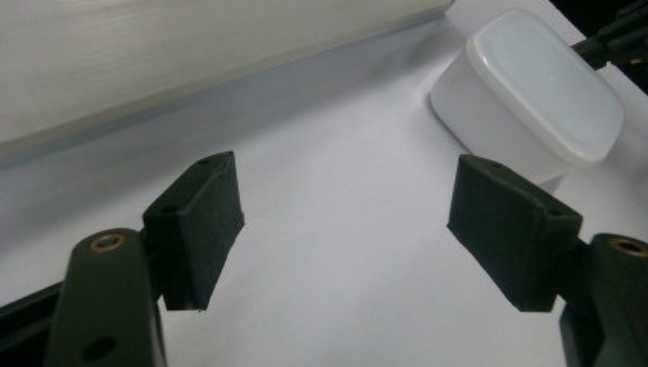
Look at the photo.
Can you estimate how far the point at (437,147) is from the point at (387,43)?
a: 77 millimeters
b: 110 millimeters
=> b
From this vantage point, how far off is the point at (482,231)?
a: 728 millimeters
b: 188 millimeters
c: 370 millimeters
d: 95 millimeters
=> d
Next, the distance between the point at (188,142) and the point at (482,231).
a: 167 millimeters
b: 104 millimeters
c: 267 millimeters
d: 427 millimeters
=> a
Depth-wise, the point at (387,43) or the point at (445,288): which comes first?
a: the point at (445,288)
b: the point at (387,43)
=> a
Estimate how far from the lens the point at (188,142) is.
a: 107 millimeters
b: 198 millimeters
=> b
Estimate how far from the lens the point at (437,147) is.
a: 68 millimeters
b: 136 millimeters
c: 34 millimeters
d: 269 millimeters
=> d
